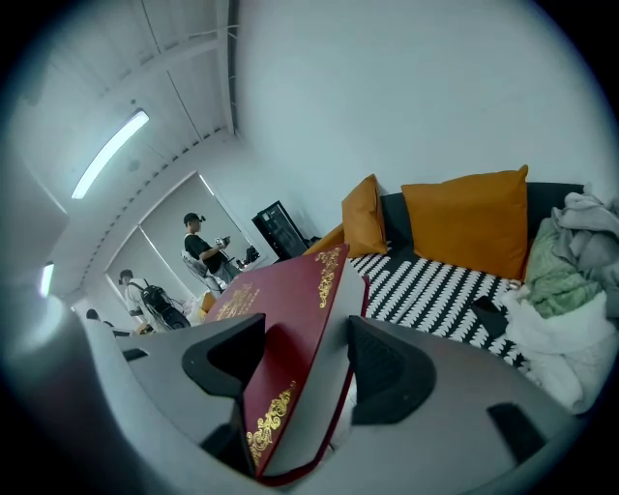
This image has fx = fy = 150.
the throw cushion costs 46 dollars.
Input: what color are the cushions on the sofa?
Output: they're a brownish orange, kind of like mustard.
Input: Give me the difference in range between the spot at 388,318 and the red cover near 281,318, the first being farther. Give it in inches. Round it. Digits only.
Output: 17
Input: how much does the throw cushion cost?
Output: it costs 46 dollars.
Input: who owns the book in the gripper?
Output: i can't tell who owns it from the photo.
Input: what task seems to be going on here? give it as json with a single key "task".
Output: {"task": "holding or moving a hardcover book with the gripper"}
